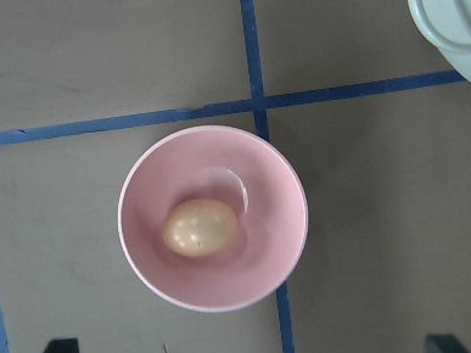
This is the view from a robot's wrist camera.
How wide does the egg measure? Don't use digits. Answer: Six centimetres
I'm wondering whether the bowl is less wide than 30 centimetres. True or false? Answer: True
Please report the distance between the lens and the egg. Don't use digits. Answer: Forty-two centimetres
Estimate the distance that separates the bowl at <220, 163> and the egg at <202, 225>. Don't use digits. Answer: Five centimetres
